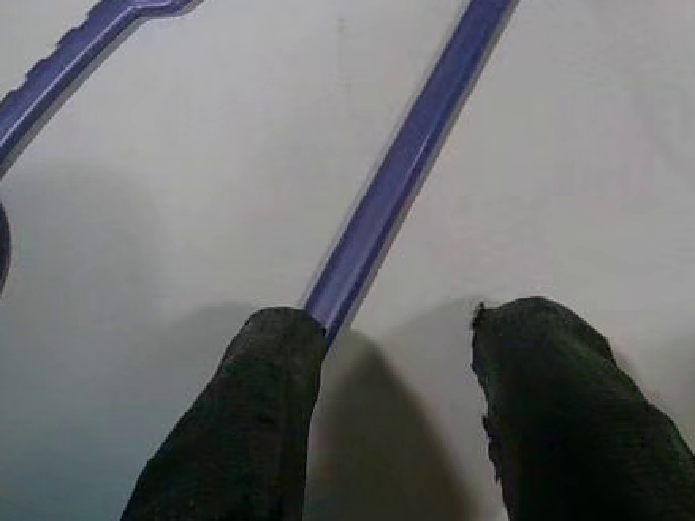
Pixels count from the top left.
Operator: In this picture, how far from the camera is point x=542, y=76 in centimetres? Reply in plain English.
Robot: Somewhere near 13.0 cm.
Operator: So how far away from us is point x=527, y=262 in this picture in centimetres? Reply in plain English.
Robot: Approximately 11.5 cm.
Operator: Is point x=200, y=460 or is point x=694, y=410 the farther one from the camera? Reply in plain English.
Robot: That's point x=694, y=410.
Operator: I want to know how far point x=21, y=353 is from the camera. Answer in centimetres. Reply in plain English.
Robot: I'd say 11.9 cm.
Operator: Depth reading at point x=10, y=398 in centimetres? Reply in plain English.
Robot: The depth is 11.6 cm.
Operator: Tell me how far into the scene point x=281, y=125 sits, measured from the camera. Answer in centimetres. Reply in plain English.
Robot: I'd say 13.3 cm.
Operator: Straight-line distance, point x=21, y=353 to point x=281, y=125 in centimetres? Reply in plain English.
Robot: 6.7 cm
